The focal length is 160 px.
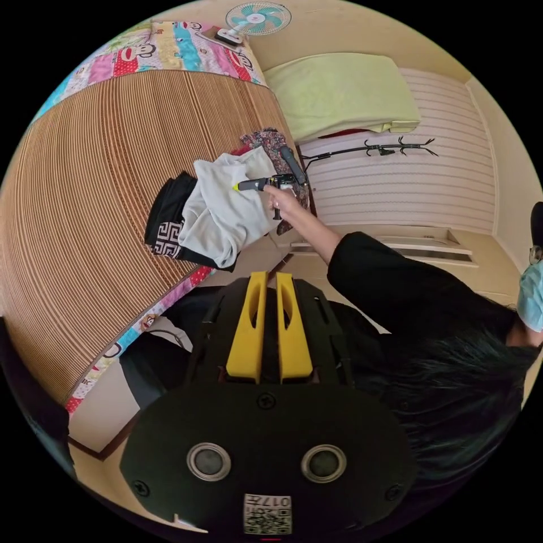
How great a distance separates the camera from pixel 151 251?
36.2 cm

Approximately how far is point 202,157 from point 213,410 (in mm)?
642

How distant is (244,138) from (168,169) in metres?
0.36

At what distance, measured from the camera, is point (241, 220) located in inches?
20.54

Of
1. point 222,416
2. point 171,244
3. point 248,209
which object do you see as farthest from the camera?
point 248,209

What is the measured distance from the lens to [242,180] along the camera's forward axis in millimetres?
482

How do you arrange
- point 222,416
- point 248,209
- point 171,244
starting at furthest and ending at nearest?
point 248,209, point 171,244, point 222,416

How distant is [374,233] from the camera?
179.9 cm

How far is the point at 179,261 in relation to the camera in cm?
43.4

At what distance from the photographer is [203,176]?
1.344 ft

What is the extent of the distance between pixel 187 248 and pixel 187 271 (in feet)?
0.29

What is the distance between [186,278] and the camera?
1.516ft

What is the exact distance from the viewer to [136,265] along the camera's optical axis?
1.105 feet

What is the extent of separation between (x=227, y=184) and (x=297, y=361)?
0.56m

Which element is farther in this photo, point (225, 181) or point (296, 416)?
point (225, 181)

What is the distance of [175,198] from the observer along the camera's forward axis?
380 millimetres

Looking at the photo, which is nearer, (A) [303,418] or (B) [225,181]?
(A) [303,418]

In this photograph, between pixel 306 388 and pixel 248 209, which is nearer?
pixel 306 388

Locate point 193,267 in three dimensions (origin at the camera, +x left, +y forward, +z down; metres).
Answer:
(0.258, 0.477, -0.030)

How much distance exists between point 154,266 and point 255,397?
1.554 feet

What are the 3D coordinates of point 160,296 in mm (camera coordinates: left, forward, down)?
(330, 398, 57)

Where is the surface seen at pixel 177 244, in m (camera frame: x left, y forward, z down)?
(0.268, 0.391, -0.092)

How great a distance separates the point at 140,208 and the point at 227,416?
50.4cm
